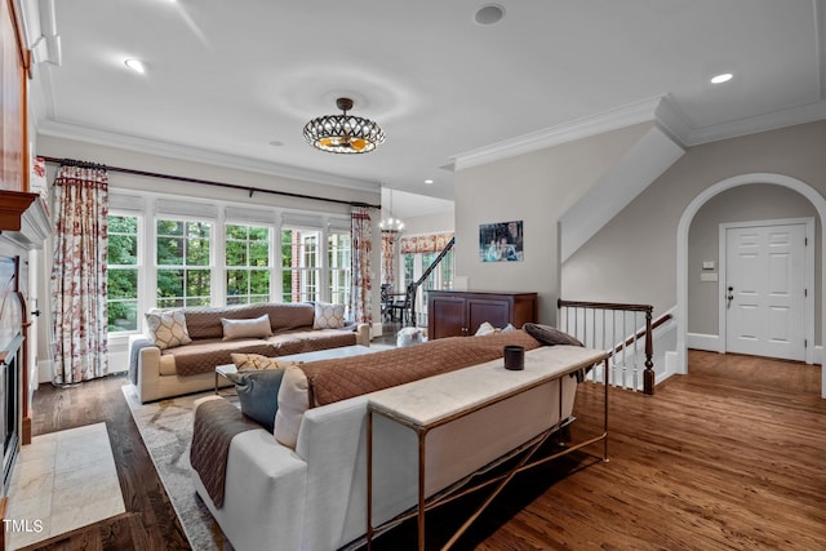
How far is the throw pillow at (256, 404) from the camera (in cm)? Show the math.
Edges: (272, 369), (272, 433)
Actual size ≈ 29.5 cm
Apparent size = 433 - 369 = 64 px
Focal length ≈ 390 px
Depth = focal length · actual size / apparent size = 390 · 29.5 / 64 = 179.8 cm
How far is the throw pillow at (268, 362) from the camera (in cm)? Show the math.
Edges: (232, 362), (299, 362)
Actual size ≈ 34.2 cm
Apparent size = 299 - 232 = 67 px
Depth = focal length · actual size / apparent size = 390 · 34.2 / 67 = 199.1 cm
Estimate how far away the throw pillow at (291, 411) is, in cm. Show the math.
Edges: (298, 365), (287, 447)
Actual size ≈ 33.9 cm
Apparent size = √((298 - 287)² + (447 - 365)²) = 83 px
Depth = focal length · actual size / apparent size = 390 · 33.9 / 83 = 159.3 cm
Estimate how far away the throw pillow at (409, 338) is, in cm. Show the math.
Edges: (396, 340), (425, 334)
Actual size ≈ 31.9 cm
Apparent size = √((425 - 396)² + (340 - 334)²) = 30 px
Depth = focal length · actual size / apparent size = 390 · 31.9 / 30 = 414.7 cm
